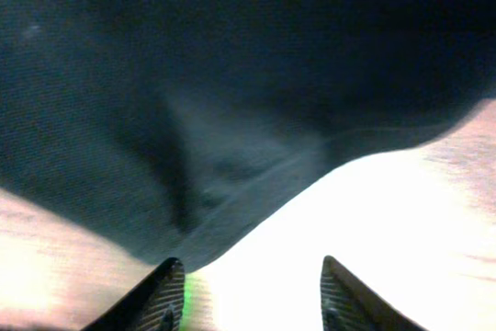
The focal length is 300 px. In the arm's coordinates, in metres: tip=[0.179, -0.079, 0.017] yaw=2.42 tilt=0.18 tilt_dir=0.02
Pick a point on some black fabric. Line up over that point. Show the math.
Black fabric: pixel (155, 114)
Where the gripper would land: (250, 221)
Gap right in the picture ≈ -0.029 m
Gap up in the picture ≈ 0.044 m
Picture right, in the arm's axes = (cos(yaw), sin(yaw)) = (cos(2.42), sin(2.42)) = (-0.751, 0.661)
Picture up, in the arm's axes = (-sin(yaw), cos(yaw)) = (-0.661, -0.751)
Move = gap right * picture right + gap up * picture up = -0.029 * (-0.751, 0.661) + 0.044 * (-0.661, -0.751) = (-0.007, -0.052) m
Goal = tip + move = (0.179, -0.079) + (-0.007, -0.052) = (0.172, -0.131) m
Distance to move = sqrt((-0.007)^2 + (-0.052)^2) = 0.052 m
Lined up to begin with (within 0.02 m)? 0.052 >= 0.02, so no
